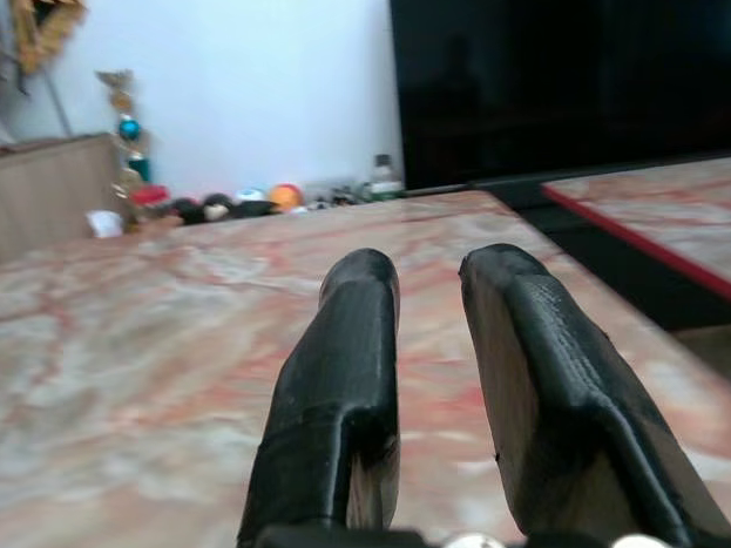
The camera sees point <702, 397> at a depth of 32 cm.
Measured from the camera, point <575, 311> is 7 cm away.
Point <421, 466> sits 30 cm from the camera.
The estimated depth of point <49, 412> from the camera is 40 cm.
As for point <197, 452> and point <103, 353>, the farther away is point <103, 353>.
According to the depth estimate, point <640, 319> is 42 cm from the camera.
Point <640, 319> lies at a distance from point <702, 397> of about 11 cm.
